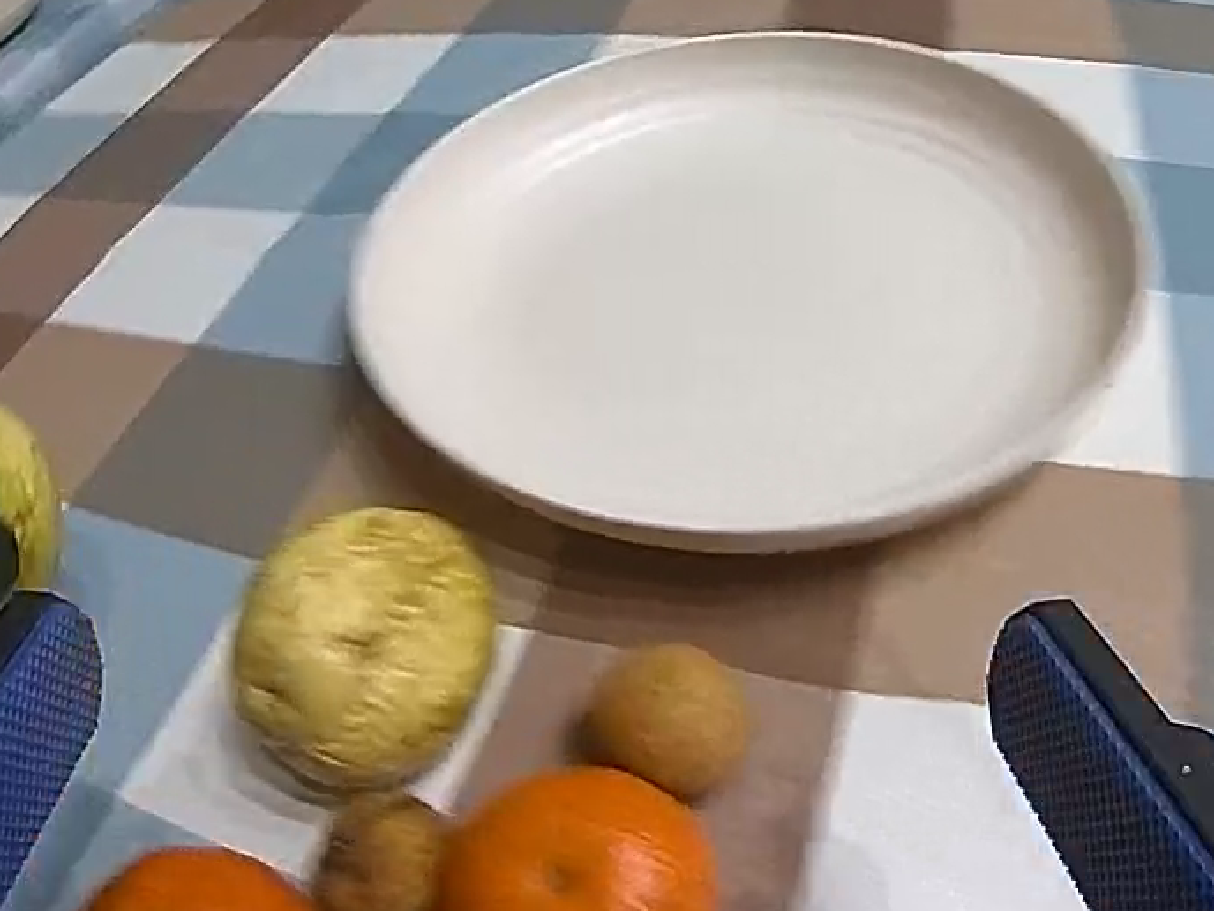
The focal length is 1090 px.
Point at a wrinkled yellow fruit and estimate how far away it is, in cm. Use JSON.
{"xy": [360, 655], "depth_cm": 17.4}
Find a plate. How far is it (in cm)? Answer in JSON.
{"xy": [780, 290], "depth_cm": 28.0}
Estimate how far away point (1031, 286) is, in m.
0.261
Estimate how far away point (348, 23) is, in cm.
48.3
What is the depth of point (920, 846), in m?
0.165
